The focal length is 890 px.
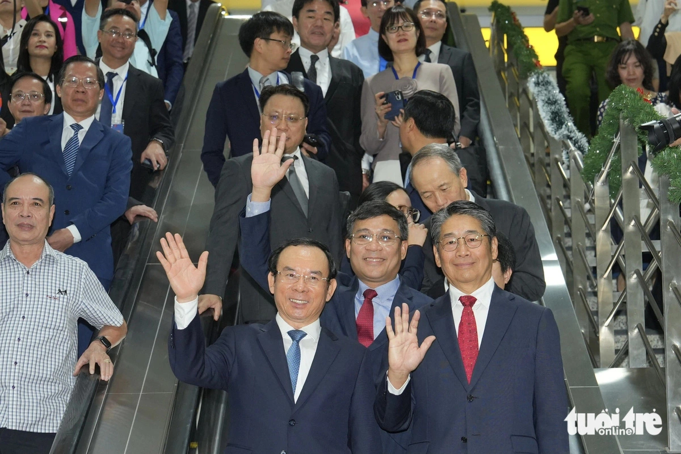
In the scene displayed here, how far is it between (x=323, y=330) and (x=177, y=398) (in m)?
0.88

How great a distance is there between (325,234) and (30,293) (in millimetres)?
1499

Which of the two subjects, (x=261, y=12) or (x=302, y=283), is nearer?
(x=302, y=283)

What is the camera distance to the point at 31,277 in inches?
168

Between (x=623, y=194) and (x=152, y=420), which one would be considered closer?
(x=152, y=420)

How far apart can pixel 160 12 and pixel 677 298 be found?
524 cm

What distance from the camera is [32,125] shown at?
5375 mm

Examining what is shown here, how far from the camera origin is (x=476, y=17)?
8695 mm

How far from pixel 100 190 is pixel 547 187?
3998 millimetres

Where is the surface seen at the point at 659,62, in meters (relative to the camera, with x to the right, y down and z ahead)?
(3.06, -1.58, 8.59)

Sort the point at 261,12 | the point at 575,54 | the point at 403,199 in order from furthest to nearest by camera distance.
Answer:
the point at 575,54, the point at 261,12, the point at 403,199

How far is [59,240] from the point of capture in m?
4.98

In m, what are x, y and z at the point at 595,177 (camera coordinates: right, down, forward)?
(1.69, -0.33, 5.93)

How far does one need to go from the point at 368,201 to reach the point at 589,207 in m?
2.70

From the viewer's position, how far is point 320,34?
6.61 m

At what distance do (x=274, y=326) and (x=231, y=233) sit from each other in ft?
3.12

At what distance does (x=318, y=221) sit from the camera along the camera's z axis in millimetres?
4711

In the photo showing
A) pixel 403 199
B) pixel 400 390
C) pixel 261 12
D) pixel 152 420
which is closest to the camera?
pixel 400 390

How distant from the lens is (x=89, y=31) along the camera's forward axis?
7746 mm

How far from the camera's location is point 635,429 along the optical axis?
4.55m

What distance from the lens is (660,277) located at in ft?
20.2

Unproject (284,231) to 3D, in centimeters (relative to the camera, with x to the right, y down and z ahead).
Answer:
(-29, 3, 465)

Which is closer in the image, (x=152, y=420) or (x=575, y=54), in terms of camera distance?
(x=152, y=420)
